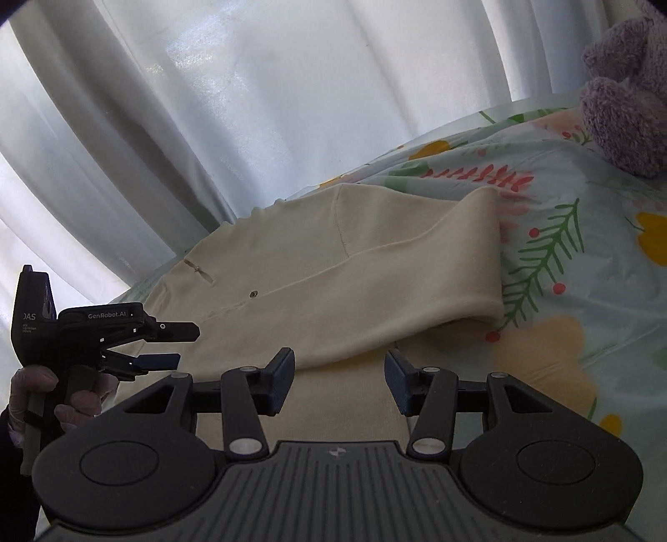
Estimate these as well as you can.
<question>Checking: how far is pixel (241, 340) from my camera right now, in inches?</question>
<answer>It's about 11.2 inches away.</answer>
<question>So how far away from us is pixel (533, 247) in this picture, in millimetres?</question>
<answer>The camera is 196 millimetres from pixel (533, 247).</answer>
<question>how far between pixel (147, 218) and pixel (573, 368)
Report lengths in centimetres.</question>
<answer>The distance is about 60.6 centimetres.</answer>
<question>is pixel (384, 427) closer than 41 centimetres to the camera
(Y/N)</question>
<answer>Y</answer>
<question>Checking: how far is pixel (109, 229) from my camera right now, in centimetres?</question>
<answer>48.9 centimetres, roughly.</answer>
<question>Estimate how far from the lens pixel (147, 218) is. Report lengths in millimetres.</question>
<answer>The depth is 476 millimetres.</answer>
